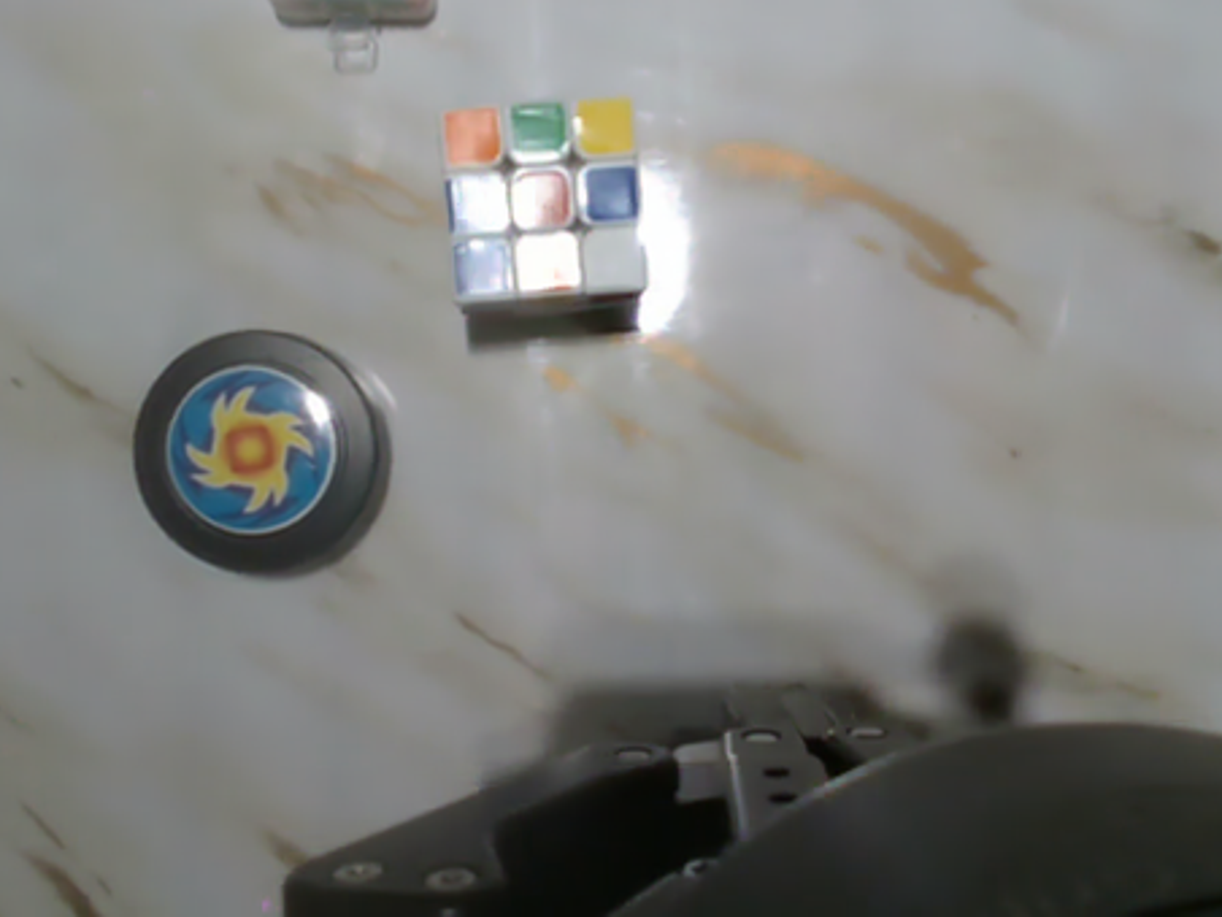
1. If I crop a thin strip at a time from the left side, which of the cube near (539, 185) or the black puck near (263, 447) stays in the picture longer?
the cube
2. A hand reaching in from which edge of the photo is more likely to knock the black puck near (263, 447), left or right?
left
